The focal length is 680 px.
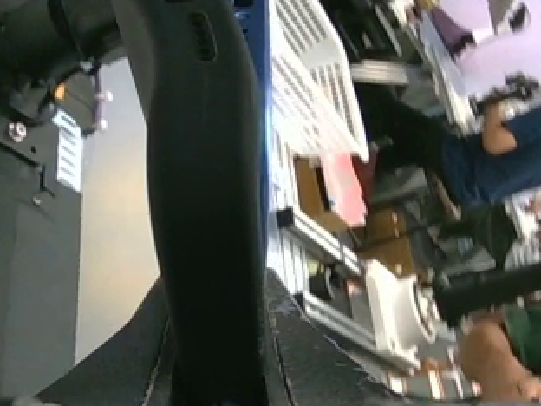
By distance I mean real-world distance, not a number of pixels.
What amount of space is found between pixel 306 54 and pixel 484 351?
578 mm

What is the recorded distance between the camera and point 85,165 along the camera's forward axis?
0.596m

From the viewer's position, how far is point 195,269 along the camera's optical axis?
3.13 inches

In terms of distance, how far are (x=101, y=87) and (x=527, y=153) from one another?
2.771 metres

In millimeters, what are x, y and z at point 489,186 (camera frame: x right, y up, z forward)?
(1024, 77, 3251)

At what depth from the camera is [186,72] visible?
0.261ft

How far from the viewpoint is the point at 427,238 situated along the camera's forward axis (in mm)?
4210

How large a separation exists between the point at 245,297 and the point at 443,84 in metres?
3.414

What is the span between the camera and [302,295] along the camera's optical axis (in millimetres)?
891

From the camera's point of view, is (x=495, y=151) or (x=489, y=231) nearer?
(x=495, y=151)

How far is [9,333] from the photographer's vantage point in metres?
0.457

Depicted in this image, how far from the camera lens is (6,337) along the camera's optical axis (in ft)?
1.486

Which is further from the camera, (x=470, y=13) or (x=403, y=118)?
(x=470, y=13)

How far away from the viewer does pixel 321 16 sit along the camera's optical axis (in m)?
1.145

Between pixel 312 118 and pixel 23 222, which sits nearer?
pixel 23 222

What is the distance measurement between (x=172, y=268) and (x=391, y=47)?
2.023m

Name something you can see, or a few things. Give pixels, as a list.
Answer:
- phone [247, 33]

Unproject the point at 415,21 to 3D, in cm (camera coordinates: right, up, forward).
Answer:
(61.0, 76.6, 291.3)
